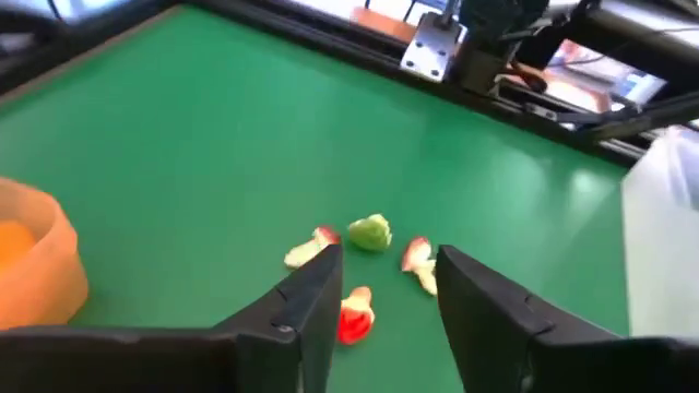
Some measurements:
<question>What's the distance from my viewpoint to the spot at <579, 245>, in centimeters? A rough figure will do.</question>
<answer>roughly 31 centimeters</answer>
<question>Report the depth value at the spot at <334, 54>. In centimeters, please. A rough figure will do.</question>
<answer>roughly 41 centimeters</answer>
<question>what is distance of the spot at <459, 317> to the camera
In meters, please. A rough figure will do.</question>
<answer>roughly 0.08 meters</answer>
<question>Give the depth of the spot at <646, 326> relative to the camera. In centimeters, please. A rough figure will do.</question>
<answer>roughly 25 centimeters</answer>
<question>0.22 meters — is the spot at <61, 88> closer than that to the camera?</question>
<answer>no</answer>
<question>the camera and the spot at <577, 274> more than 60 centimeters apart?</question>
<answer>no</answer>
